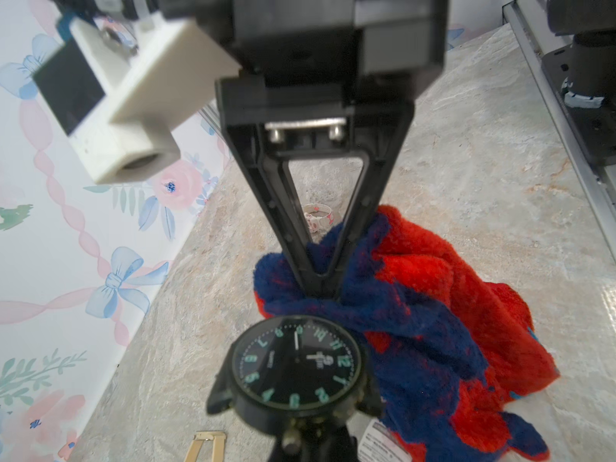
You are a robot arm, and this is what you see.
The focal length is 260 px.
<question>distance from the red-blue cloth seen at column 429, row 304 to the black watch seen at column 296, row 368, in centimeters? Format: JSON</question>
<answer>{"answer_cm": 6.5}</answer>
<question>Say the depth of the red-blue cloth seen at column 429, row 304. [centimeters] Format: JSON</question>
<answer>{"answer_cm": 10.4}</answer>
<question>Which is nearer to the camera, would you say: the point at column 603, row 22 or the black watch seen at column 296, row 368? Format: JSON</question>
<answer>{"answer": "black watch seen at column 296, row 368"}</answer>
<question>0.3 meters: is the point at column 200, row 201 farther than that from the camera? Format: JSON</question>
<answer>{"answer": true}</answer>
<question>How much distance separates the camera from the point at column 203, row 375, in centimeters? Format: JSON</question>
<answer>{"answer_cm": 36.4}</answer>
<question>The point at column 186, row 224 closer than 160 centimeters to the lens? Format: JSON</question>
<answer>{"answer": true}</answer>
